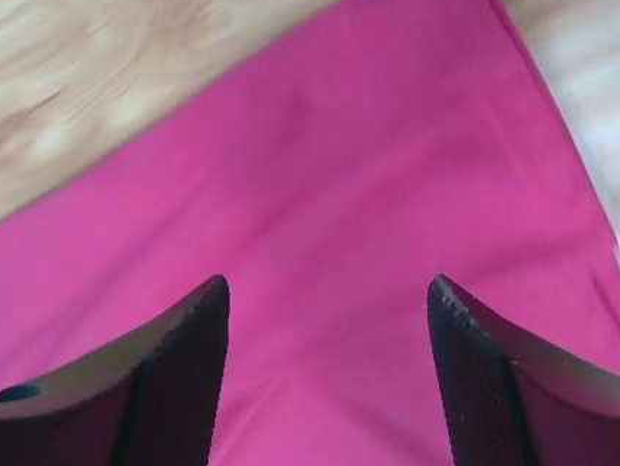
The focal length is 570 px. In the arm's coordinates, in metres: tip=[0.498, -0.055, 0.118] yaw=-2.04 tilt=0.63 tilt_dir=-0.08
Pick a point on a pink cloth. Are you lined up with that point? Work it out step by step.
Pink cloth: at (390, 148)
Where the gripper would land if lowered straight down: (391, 197)
Error right in the image ≈ -0.001 m
Error up in the image ≈ 0.021 m
Image right, in the arm's axes = (cos(yaw), sin(yaw)) = (cos(-2.04), sin(-2.04)) = (-0.452, -0.892)
Image up, in the arm's axes = (-sin(yaw), cos(yaw)) = (0.892, -0.452)
Move = error right * image right + error up * image up = -0.001 * (-0.452, -0.892) + 0.021 * (0.892, -0.452) = (0.019, -0.009) m
Target = tip + move = (0.498, -0.055) + (0.019, -0.009) = (0.517, -0.064) m
Distance to move = sqrt(0.019^2 + (-0.009)^2) = 0.021 m
Lined up (within 0.02 m)? 0.021 >= 0.02, so no
